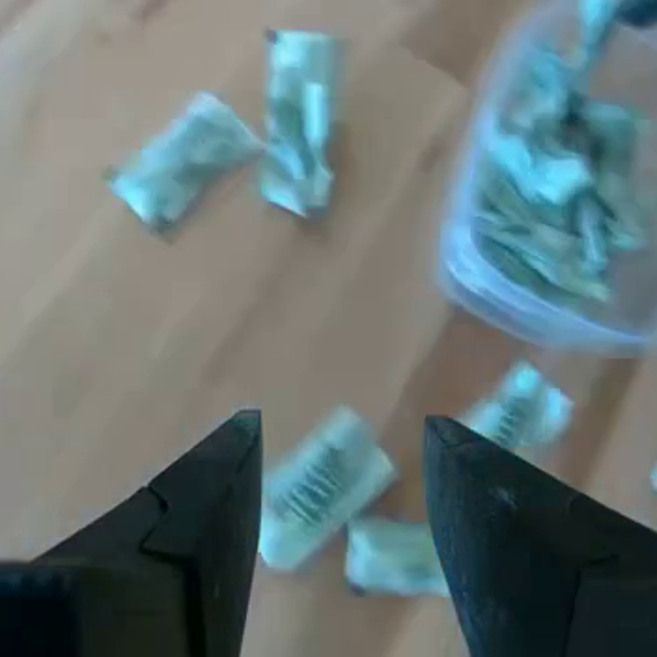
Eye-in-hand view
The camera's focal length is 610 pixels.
does the container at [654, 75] fall within 0.7 m of gripper tips
True or false?
true
